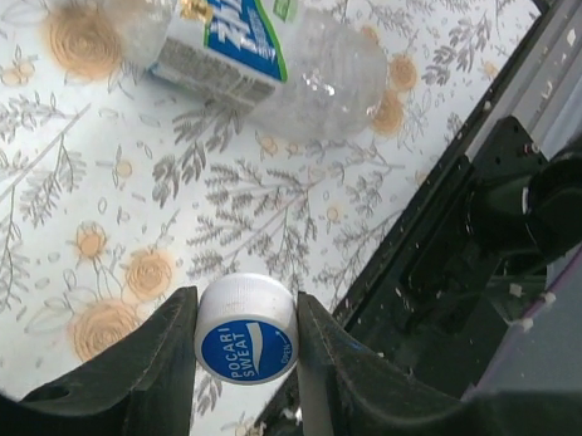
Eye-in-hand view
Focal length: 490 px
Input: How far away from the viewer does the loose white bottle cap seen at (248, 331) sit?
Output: Somewhere near 5.0 in.
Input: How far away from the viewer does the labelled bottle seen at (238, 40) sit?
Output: Somewhere near 10.4 in.
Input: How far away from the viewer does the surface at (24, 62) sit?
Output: Somewhere near 10.5 in.
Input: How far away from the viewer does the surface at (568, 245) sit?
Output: Somewhere near 13.2 in.
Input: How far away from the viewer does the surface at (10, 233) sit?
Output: Somewhere near 9.9 in.
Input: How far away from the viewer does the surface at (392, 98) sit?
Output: Somewhere near 15.8 in.
